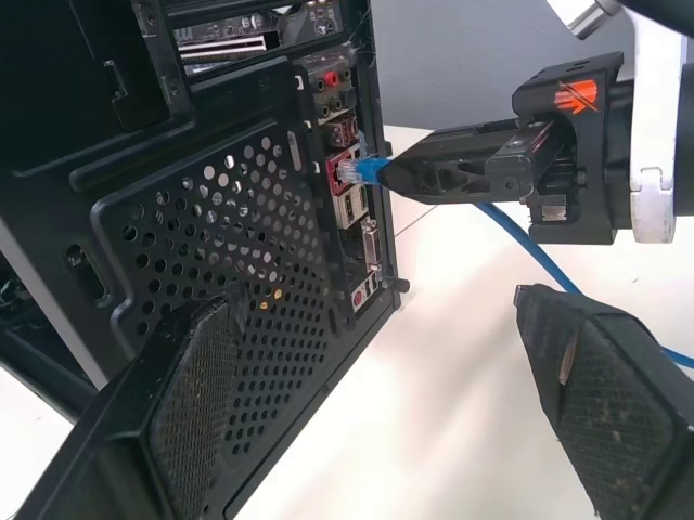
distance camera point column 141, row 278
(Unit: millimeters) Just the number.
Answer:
140
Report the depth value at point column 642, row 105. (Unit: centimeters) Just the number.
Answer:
11.9
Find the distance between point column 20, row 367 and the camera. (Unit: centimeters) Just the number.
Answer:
31.5
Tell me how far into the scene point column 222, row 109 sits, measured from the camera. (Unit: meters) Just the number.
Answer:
0.156
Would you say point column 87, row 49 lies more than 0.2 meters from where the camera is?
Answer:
No
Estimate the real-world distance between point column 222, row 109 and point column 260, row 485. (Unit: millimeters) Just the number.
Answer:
182
